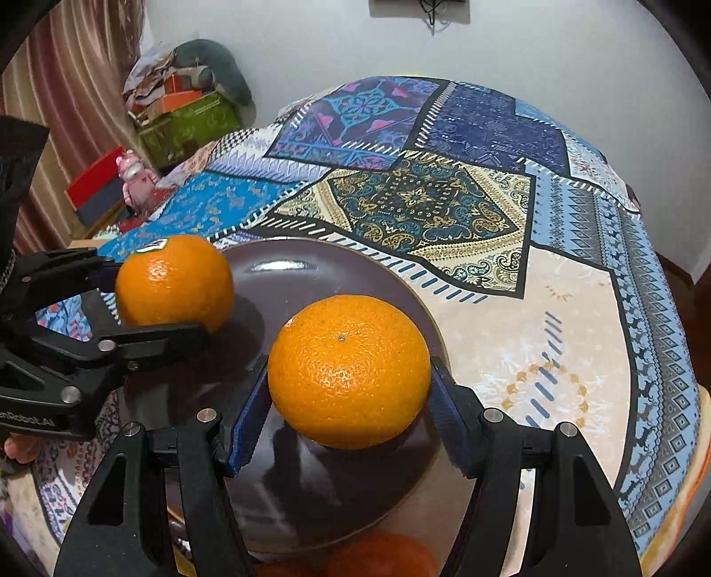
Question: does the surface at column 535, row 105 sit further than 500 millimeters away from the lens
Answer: yes

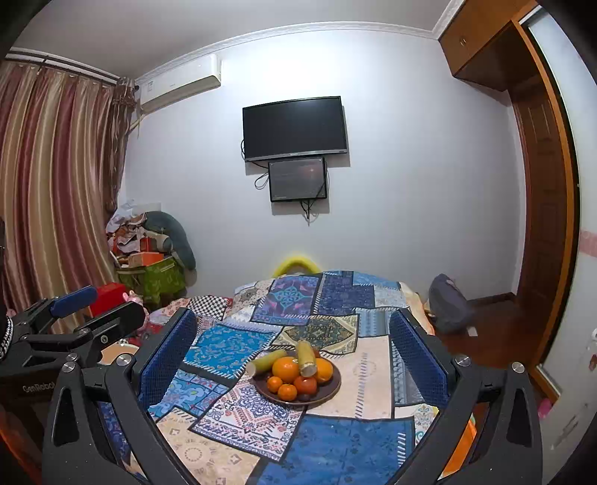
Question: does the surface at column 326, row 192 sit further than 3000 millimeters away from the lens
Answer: no

